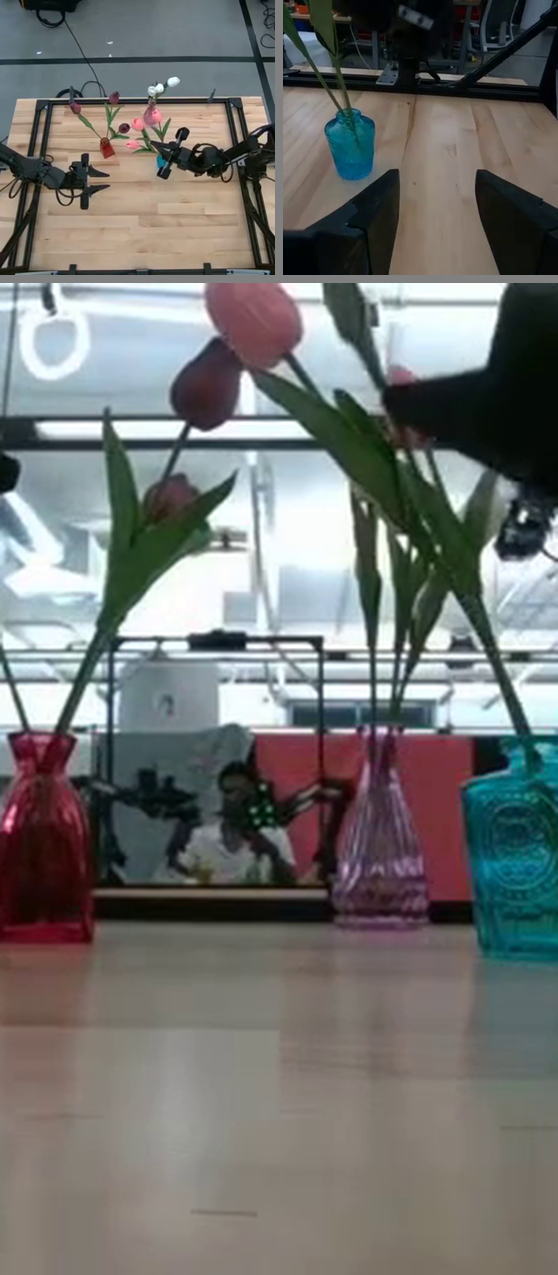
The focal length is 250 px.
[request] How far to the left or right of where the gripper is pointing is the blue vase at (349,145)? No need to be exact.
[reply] Estimate: 4 inches to the left.
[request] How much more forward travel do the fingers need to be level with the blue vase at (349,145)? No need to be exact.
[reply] 8 inches along the approach axis.
